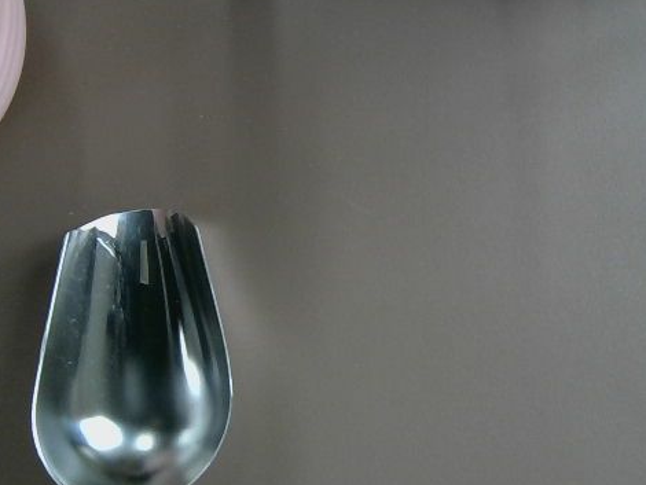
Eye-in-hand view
(1) how far away is the point at [408, 408] from the camera in this shot
(1) 34.6 centimeters
(2) 18.2 centimeters
Solution: (1)
(2) how far away is the point at [208, 241] from the camera in this shot
(1) 23.3 centimeters
(2) 35.4 centimeters
Solution: (2)
(3) how far away is the point at [547, 28] from the camera in this shot
(1) 74.0 centimeters
(2) 15.7 centimeters
(3) 34.1 centimeters
Solution: (3)
(4) how far away is the point at [529, 247] from the camera in this shot
(1) 7.5 centimeters
(2) 34.1 centimeters
(3) 16.0 centimeters
Solution: (2)
(5) how far away is the point at [156, 89] from the camera in this shot
(1) 25.0 centimeters
(2) 35.6 centimeters
Solution: (2)
(6) how far away is the point at [81, 335] from the camera in this shot
(1) 22.9 centimeters
(2) 67.6 centimeters
(3) 32.8 centimeters
(4) 47.1 centimeters
Solution: (3)
(7) camera to the point at [84, 440] distance pls
(1) 298.4 centimeters
(2) 141.9 centimeters
(3) 32.1 centimeters
(4) 67.5 centimeters
Solution: (3)
